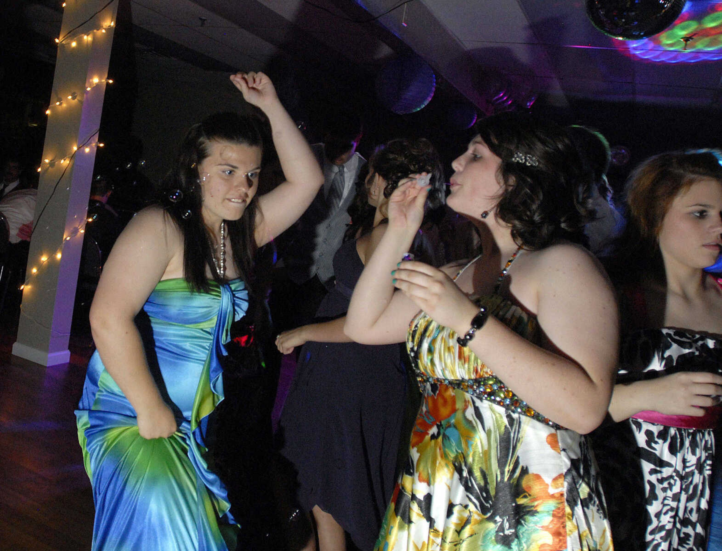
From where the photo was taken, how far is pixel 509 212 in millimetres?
1271

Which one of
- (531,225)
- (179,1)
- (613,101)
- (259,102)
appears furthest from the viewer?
(613,101)

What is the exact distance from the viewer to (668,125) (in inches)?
277

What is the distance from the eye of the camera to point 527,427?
111 centimetres

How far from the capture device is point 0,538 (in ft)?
6.79

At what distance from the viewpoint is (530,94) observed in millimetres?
6734

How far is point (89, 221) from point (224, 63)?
4.17m

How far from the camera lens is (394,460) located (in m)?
1.97

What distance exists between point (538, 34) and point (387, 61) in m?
2.05

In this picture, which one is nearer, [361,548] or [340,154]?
[361,548]

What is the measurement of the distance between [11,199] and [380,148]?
4249 millimetres

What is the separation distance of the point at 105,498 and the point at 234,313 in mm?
579

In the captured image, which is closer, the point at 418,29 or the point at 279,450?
the point at 279,450

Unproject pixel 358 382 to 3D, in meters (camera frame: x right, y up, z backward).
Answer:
(-0.01, -0.37, -1.91)

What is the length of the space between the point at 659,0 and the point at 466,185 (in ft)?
8.64

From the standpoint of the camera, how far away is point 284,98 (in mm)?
6688

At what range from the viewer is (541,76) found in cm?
627

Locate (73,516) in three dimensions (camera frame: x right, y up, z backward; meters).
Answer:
(-1.19, -0.99, -2.29)

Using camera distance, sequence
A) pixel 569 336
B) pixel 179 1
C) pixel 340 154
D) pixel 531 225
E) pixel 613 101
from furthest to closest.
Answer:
pixel 613 101 > pixel 179 1 > pixel 340 154 > pixel 531 225 > pixel 569 336

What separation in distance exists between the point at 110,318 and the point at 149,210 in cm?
31

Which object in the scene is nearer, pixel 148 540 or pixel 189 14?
pixel 148 540

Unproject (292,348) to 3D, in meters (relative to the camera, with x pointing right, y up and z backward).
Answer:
(-0.26, -0.27, -2.08)

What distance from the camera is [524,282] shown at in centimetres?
118
